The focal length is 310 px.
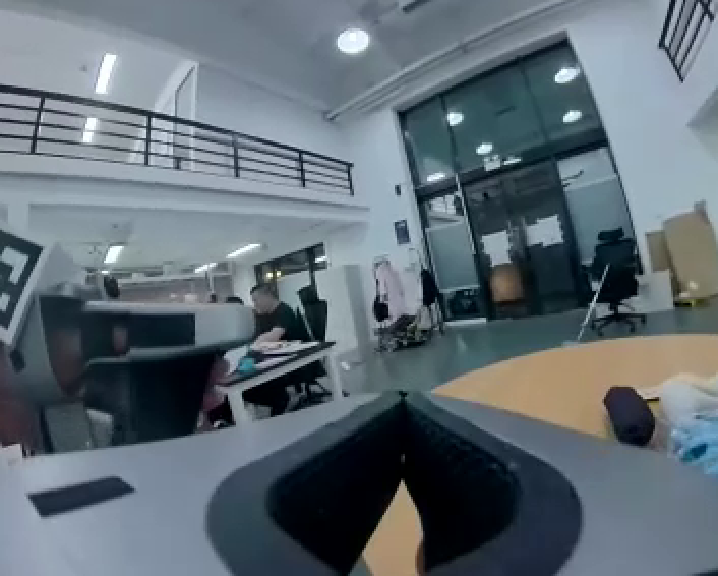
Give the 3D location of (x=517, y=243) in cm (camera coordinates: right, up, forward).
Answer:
(246.9, 65.9, 434.6)

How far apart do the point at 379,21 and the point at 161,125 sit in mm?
3243

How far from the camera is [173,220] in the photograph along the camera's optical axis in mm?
3569

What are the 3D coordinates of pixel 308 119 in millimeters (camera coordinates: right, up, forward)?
(-954, 2849, 4809)

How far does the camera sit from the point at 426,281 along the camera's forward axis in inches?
185.66

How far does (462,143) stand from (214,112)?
3862 millimetres

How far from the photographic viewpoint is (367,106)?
482.8 centimetres

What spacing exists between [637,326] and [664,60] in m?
3.698

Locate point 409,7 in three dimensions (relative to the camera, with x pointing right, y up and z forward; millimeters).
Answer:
(496, 3416, 2797)

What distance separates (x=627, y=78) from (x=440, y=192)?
3.424 m

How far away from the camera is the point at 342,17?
10.637ft

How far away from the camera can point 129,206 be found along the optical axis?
288.3 centimetres

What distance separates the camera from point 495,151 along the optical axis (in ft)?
14.041

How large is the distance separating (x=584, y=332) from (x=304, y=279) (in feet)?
15.717

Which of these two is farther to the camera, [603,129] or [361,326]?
[361,326]

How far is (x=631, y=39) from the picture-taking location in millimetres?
2369

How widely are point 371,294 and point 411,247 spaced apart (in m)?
1.152

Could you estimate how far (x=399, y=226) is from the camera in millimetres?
4976

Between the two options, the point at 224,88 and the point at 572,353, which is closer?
the point at 572,353

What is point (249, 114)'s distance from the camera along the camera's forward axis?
404.3 cm

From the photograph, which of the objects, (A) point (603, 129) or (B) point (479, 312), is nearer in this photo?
(A) point (603, 129)
